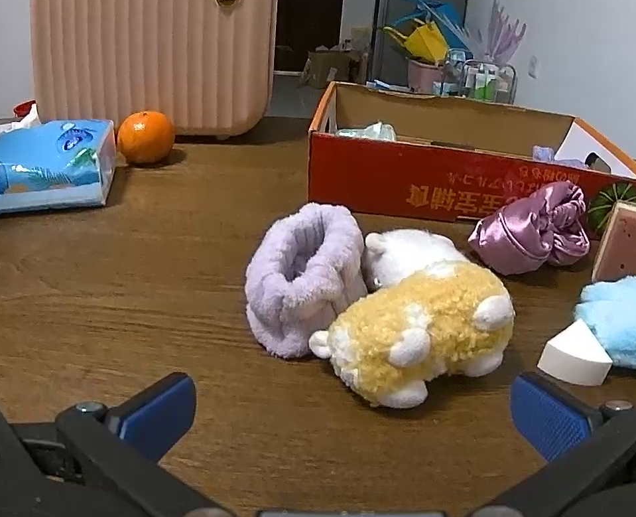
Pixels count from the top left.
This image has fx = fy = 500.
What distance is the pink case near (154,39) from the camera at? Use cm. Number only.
50.7
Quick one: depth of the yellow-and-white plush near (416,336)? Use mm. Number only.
226
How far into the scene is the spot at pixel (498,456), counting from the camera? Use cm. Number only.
22.2
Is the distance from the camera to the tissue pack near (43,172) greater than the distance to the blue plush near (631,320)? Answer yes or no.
Yes.
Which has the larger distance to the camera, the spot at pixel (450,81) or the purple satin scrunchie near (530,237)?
spot at pixel (450,81)
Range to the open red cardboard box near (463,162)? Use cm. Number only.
40.1
